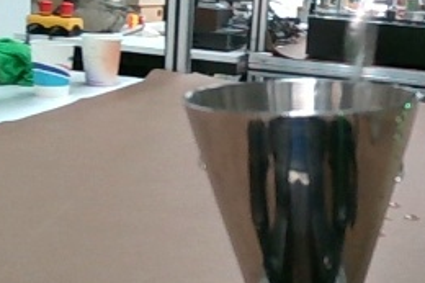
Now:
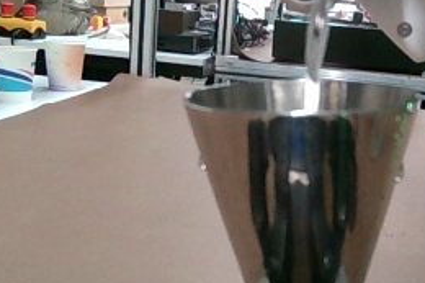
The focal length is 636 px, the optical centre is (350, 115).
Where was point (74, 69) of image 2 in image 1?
[110, 64]
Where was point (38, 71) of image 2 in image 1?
[75, 66]
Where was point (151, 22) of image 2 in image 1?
[186, 19]
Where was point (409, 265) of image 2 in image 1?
out of view
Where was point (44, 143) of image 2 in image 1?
[81, 136]
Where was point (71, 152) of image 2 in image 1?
[107, 146]
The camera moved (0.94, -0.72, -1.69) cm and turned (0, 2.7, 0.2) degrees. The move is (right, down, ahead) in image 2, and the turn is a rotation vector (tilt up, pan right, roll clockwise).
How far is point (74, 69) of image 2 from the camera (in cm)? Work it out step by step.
Match in image 1: (110, 64)
Lens distortion: small
Corrected for the turn = (110, 64) rotated by (0, -2.7, -0.2) degrees = (75, 64)
Disparity in y = 64 - 69 = -5 px, too small to triangulate
Depth by eye ≈ 116.0 cm
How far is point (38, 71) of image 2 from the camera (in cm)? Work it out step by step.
Match in image 1: (75, 66)
Lens distortion: small
Corrected for the turn = (75, 66) rotated by (0, -2.7, -0.2) degrees = (38, 66)
Disparity in y = 66 - 71 = -5 px, too small to triangulate
Depth by eye ≈ 114.6 cm
